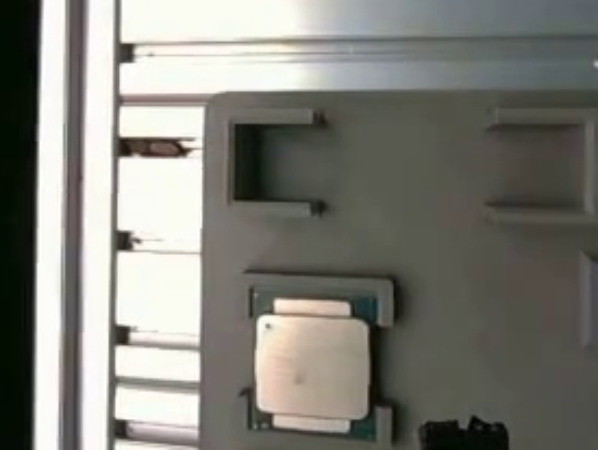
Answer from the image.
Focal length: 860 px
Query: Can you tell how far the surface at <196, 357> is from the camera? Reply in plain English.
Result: About 0.351 m.
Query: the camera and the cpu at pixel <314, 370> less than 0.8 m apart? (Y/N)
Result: Y.
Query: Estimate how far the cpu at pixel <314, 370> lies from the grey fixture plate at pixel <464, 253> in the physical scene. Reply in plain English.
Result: roughly 0.070 m
